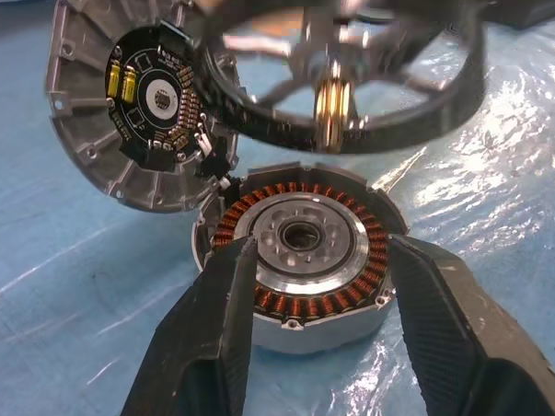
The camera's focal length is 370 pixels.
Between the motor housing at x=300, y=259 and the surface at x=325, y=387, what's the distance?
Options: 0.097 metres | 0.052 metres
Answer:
0.052 metres
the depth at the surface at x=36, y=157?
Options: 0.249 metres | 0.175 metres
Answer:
0.249 metres
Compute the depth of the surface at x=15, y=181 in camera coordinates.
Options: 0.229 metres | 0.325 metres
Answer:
0.229 metres
